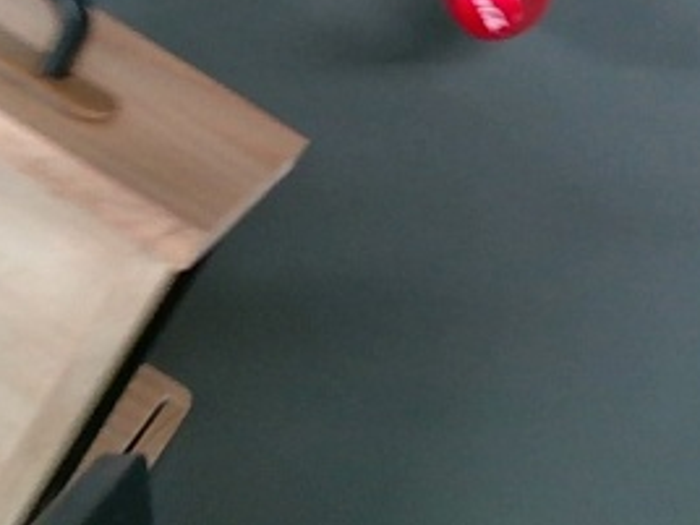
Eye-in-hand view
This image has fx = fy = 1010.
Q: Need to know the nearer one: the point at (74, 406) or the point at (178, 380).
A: point at (74, 406)
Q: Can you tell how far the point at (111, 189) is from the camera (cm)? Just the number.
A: 33.3
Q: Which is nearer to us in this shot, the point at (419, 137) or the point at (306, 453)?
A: point at (419, 137)
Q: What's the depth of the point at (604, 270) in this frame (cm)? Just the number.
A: 62.5
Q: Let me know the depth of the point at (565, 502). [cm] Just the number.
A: 68.9
